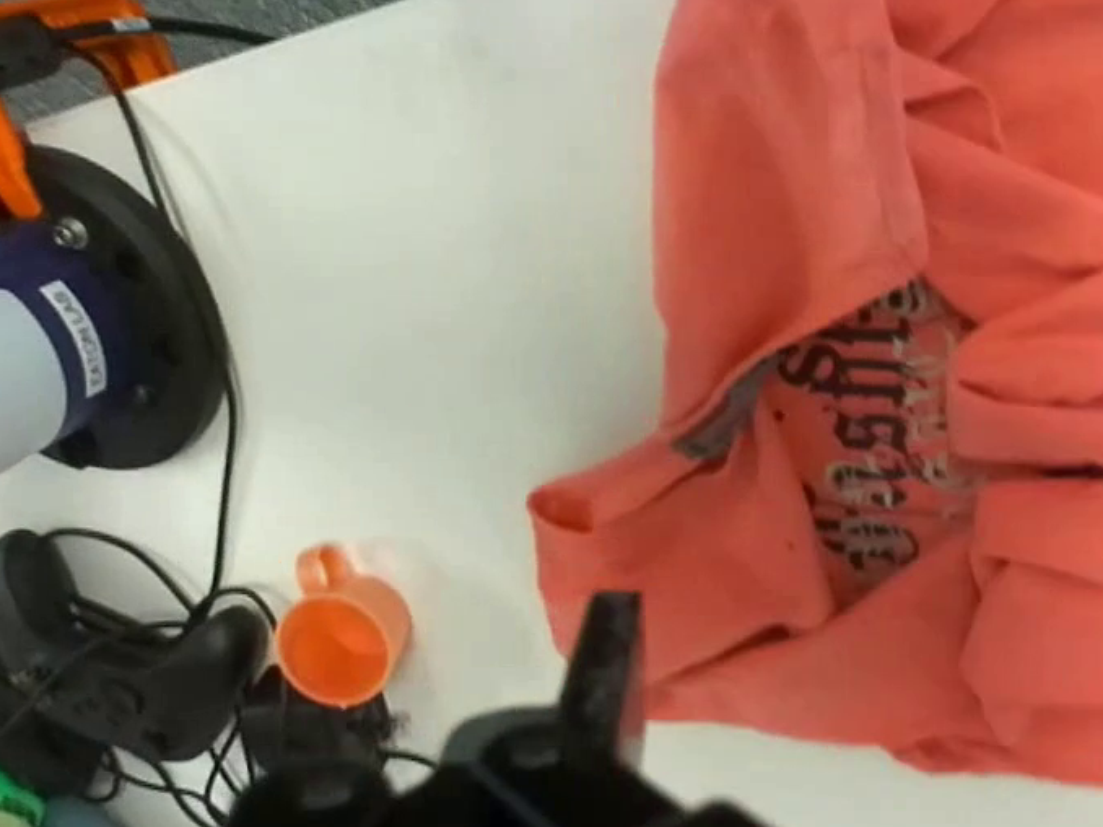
the orange cup @ [344, 629] breadth	61 mm
the controller @ [142, 694] distance to camera	632 mm
